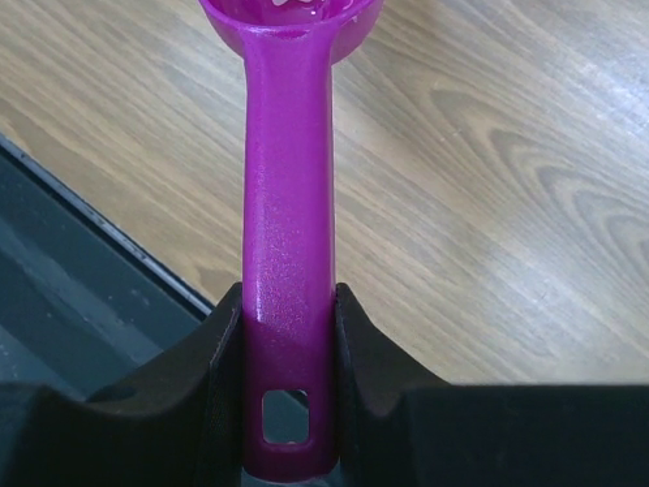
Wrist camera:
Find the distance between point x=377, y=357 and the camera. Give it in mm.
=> Close to 92 mm.
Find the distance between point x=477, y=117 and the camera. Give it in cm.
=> Point x=477, y=117 sits about 25.4 cm away.
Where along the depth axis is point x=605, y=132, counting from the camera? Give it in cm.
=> 24.1 cm, roughly.
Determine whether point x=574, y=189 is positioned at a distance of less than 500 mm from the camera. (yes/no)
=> Yes.
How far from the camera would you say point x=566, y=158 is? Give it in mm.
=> About 249 mm from the camera.
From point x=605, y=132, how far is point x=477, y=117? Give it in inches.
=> Best guess: 2.3 in.
